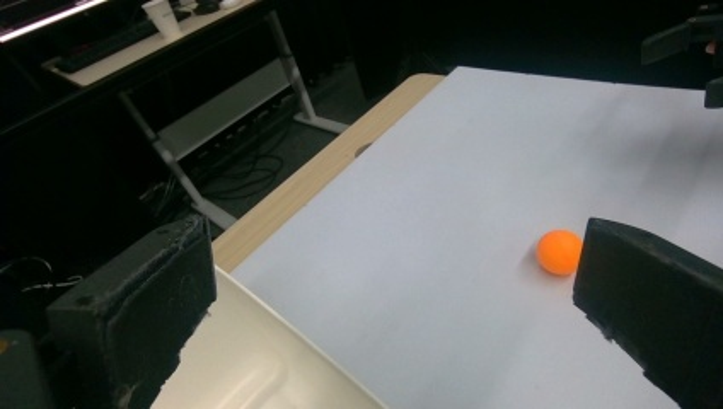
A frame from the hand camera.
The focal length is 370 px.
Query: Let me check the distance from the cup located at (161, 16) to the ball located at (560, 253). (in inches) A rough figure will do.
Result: 48
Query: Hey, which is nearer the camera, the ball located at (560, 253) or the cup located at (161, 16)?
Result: ball
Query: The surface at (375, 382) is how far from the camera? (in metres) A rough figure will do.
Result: 0.31
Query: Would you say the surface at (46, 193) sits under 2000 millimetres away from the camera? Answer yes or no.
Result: yes
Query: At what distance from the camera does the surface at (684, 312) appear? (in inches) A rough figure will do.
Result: 2
